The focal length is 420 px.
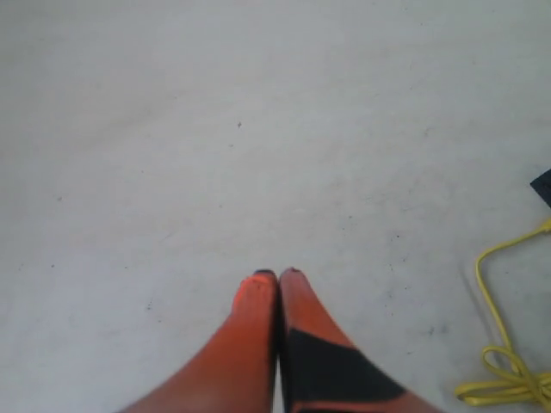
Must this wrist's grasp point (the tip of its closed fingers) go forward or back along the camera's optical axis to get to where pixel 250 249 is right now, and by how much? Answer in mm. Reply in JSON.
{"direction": "forward", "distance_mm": 275}

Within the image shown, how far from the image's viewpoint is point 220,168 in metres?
0.428

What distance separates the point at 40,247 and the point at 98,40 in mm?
242

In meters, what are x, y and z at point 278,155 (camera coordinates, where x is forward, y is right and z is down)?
(0.437, 0.004, -0.033)

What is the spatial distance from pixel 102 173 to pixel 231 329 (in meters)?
0.375

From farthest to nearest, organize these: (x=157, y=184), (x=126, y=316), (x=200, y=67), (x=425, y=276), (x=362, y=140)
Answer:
(x=200, y=67) → (x=362, y=140) → (x=157, y=184) → (x=425, y=276) → (x=126, y=316)

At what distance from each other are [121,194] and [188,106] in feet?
0.387

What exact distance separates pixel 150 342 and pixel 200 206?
0.420ft

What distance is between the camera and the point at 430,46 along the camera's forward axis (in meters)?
0.503

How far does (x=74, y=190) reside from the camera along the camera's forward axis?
41.1cm

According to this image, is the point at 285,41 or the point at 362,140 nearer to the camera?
the point at 362,140

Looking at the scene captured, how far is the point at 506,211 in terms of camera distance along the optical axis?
42.0 cm

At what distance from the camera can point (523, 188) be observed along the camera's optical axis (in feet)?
1.414

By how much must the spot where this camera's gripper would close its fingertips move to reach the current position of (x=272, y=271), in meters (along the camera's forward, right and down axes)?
(0.267, -0.003, 0.045)

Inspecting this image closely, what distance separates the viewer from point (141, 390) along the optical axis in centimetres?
34.3

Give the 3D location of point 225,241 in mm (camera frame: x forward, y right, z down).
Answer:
(397, -45, 50)

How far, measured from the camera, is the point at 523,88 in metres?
0.483

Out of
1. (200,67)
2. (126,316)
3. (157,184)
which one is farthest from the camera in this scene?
(200,67)

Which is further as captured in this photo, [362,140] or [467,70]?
[467,70]

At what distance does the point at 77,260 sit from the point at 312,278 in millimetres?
212

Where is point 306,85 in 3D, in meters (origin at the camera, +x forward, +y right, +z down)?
(0.473, 0.035, -0.114)

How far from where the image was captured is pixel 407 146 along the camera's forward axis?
1.465ft

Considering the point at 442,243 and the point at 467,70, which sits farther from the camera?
the point at 467,70

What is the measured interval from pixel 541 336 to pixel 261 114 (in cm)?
33.3

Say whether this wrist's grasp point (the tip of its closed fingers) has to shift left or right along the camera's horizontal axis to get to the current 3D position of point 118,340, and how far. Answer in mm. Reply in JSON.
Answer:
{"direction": "left", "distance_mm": 132}

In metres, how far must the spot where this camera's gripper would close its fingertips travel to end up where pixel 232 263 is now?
0.274

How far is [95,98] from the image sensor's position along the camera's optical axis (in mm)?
455
